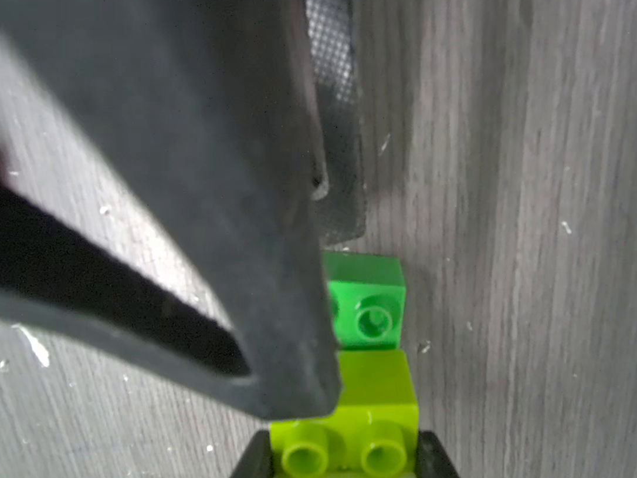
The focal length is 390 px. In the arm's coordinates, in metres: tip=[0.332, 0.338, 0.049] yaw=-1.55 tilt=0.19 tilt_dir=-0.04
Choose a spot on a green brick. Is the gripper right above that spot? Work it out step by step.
Green brick: pixel (365, 277)
Where the gripper would land: (362, 450)
Error right in the image ≈ 0.000 m
Error up in the image ≈ 0.035 m
Image right, in the arm's axes = (cos(yaw), sin(yaw)) = (cos(-1.55), sin(-1.55)) = (0.021, -1.000)
Image up, in the arm's axes = (-sin(yaw), cos(yaw)) = (1.000, 0.021)
Move = error right × image right + error up × image up = 0.000 × (0.021, -1.000) + 0.035 × (1.000, 0.021) = (0.035, 0.001) m
Goal = tip + move = (0.332, 0.338) + (0.035, 0.001) = (0.367, 0.339) m
Distance to move = √(0.035² + 0.001²) = 0.035 m
Lined up (within 0.02 m)? 0.035 ≥ 0.02, so no
